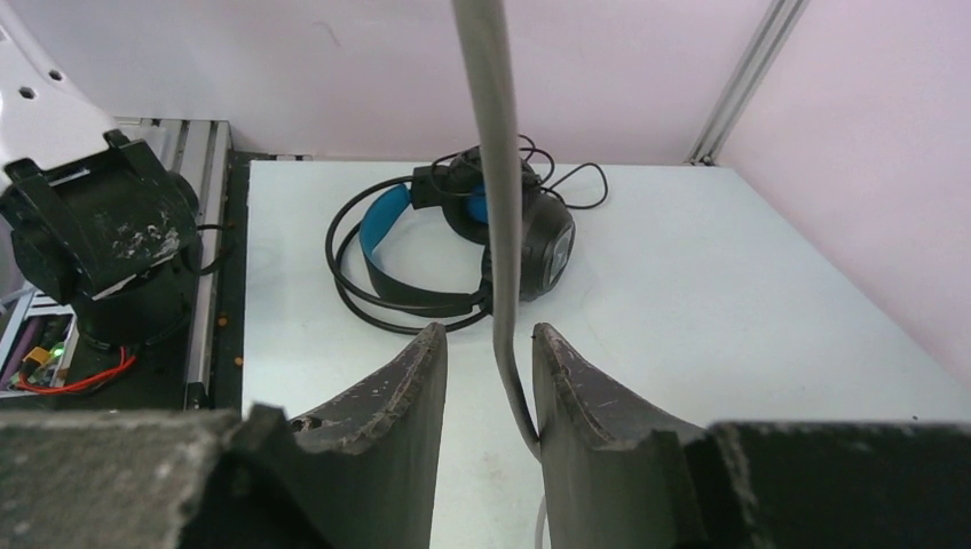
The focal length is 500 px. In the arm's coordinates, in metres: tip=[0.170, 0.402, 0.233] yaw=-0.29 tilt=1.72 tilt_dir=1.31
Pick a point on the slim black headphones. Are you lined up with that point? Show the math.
Slim black headphones: pixel (447, 183)
Going straight down, the gripper lands: below the image
Gap right in the image: about -0.013 m
Gap up in the image: about 0.316 m
Image right, in the arm's axes = (cos(yaw), sin(yaw)) = (cos(-0.29), sin(-0.29)) = (0.958, -0.286)
Image up, in the arm's axes = (-sin(yaw), cos(yaw)) = (0.286, 0.958)
Move = gap right * image right + gap up * image up = -0.013 * (0.958, -0.286) + 0.316 * (0.286, 0.958) = (0.078, 0.306) m
Target = tip + move = (0.170, 0.402) + (0.078, 0.306) = (0.248, 0.708) m
Distance to move = sqrt(0.078^2 + 0.306^2) = 0.316 m
Lined up (within 0.02 m)? 0.316 >= 0.02, so no
